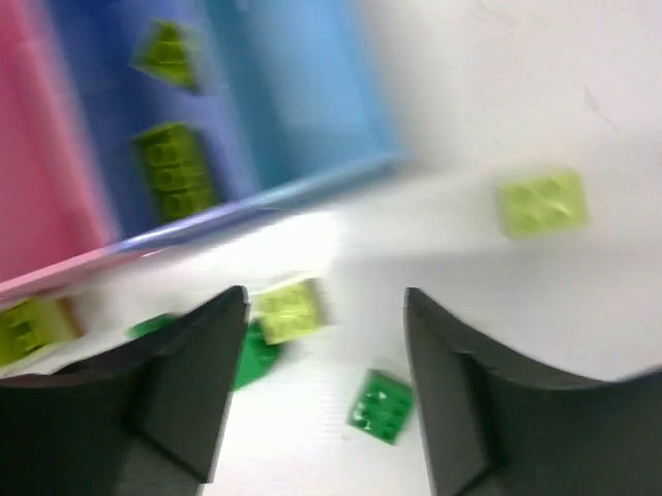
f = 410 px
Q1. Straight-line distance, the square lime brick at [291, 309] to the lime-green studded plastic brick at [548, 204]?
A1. around 15.9 cm

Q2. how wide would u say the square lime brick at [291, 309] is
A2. around 3.8 cm

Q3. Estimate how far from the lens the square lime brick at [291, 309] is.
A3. around 24.4 cm

